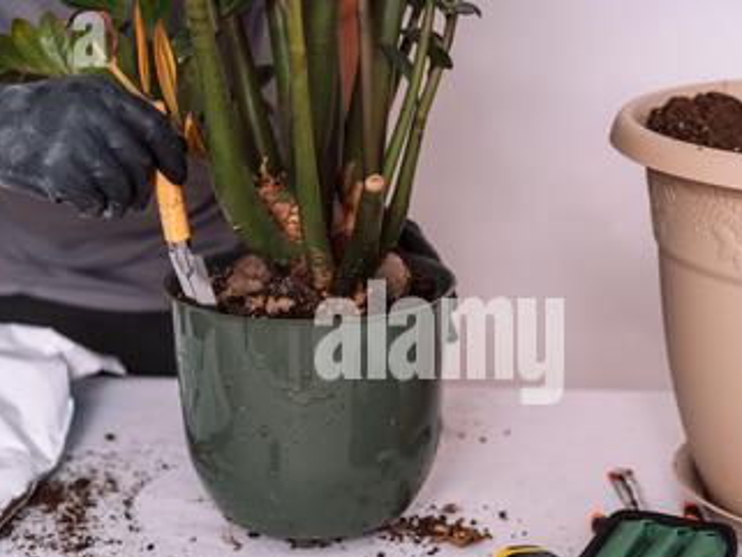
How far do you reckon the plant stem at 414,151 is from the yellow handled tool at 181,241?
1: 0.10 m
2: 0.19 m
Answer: 2
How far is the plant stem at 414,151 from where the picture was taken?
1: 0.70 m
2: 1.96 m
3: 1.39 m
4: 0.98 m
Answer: 3
